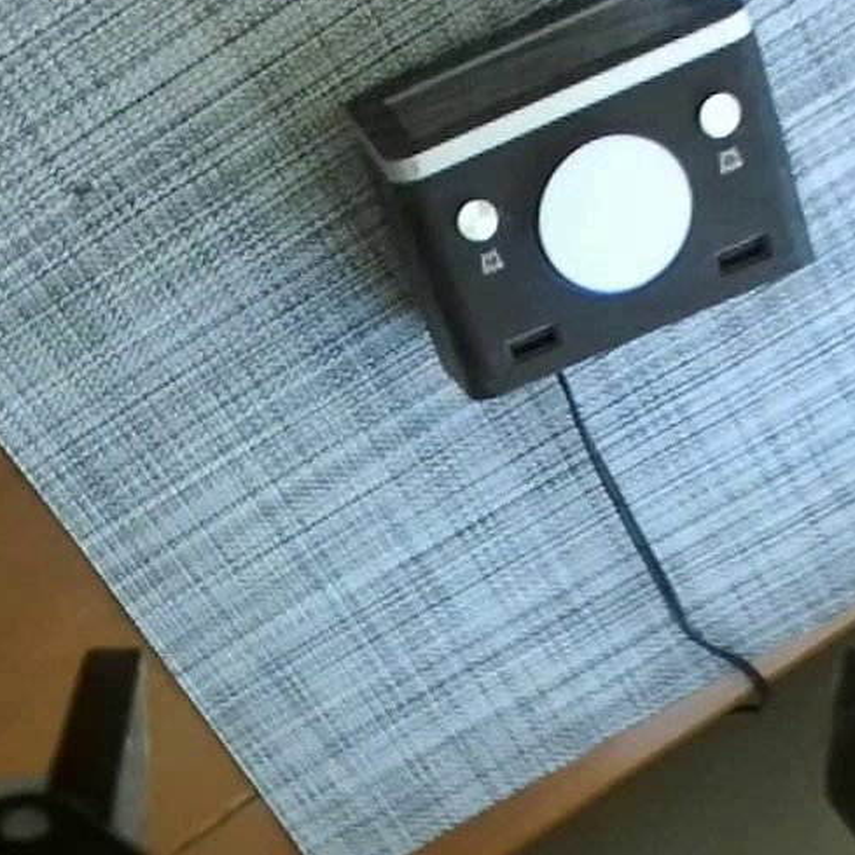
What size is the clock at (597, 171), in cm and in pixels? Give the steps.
Physical size ≈ 9.9 cm
Opposite edges: (403, 254), (771, 97)
Apparent size = √((771 - 403)² + (254 - 97)²) = 400 px
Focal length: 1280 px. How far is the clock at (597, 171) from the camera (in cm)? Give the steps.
Distance = focal length × physical size / apparent size = 1280 × 9.9 / 400 = 31.7 cm
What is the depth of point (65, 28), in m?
0.377
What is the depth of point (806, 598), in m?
0.452
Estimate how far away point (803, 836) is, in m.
0.505
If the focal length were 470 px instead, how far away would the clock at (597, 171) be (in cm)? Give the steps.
Distance = focal length × physical size / apparent size = 470 × 9.9 / 400 = 11.6 cm
